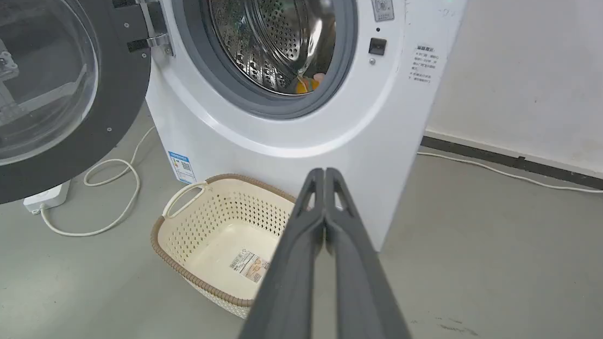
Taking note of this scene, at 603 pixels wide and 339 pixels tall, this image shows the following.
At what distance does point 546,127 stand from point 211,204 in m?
1.013

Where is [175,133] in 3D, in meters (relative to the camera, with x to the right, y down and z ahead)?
(-0.309, -0.089, 0.668)

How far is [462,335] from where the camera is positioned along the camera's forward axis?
0.517 m

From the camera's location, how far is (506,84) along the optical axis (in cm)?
74.9

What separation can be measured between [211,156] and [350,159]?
355 mm

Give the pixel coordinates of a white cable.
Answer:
[138, 182]

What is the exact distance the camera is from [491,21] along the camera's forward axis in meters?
0.679

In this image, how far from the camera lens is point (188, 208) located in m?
0.604

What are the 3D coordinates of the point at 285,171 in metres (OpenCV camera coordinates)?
(-0.035, 0.005, 0.584)

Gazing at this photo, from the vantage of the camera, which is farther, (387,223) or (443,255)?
(443,255)

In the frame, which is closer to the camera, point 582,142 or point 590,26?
point 590,26

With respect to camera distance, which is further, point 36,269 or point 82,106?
point 36,269

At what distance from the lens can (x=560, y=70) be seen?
2.203 feet

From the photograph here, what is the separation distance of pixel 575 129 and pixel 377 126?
2.591 feet

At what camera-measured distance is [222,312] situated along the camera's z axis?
56.1cm

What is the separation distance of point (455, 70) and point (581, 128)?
1.395ft

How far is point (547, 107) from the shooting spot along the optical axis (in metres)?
0.736

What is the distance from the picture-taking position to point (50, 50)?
36.6cm
